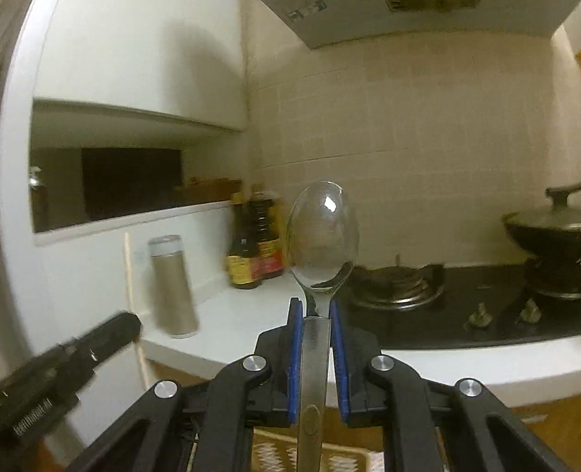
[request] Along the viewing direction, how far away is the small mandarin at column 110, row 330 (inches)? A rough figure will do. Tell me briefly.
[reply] No small mandarin in view, so I can't say.
[request] Tell me the distance from the viewpoint to pixel column 243, row 350. (in inches) A rough figure will do. Tell me briefly.
[reply] The camera is 18 inches from pixel column 243, row 350.
[request] Need depth of pixel column 232, row 190 from the camera. (in inches) A rough figure will do. Tell me briefly.
[reply] About 37 inches from the camera.
[request] Find the black gas hob and give the pixel.
[reply] column 480, row 308
